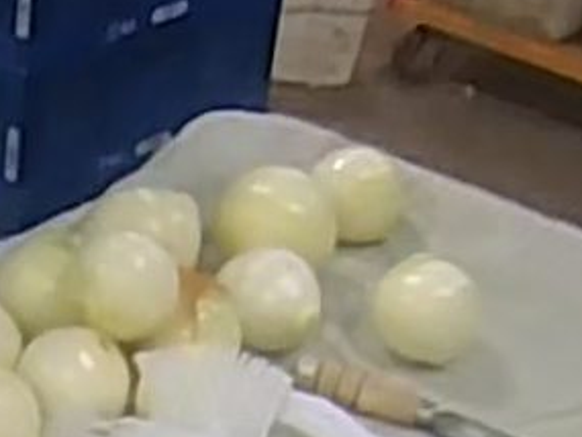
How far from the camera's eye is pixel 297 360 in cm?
100.5

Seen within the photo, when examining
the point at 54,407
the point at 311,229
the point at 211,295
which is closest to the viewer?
the point at 54,407

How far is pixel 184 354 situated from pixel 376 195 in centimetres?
33.0

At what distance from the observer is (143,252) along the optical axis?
92.3cm

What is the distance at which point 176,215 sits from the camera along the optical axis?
108.7 cm

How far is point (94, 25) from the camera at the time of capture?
2215 mm

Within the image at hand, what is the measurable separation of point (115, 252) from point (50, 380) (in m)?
0.087

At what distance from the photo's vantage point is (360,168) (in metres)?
1.194

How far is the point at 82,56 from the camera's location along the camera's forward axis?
2.223 meters

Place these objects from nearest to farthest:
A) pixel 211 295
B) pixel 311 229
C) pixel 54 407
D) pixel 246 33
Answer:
pixel 54 407
pixel 211 295
pixel 311 229
pixel 246 33

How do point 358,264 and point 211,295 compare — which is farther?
point 358,264

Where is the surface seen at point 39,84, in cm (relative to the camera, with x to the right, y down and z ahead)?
(-36.0, -19.2, 218.6)

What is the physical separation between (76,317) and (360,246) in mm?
304

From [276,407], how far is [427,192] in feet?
1.191

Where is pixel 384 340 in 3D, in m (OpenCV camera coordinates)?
(0.064, 0.083, 1.056)

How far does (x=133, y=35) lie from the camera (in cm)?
228.9

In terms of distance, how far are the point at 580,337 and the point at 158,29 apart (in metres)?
1.332

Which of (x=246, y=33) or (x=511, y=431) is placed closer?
(x=511, y=431)

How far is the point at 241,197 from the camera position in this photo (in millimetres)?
1113

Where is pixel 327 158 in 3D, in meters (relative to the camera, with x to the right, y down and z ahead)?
(0.028, -0.047, 1.200)

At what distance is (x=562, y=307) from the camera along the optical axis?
114.0cm

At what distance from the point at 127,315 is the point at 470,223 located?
1.183ft
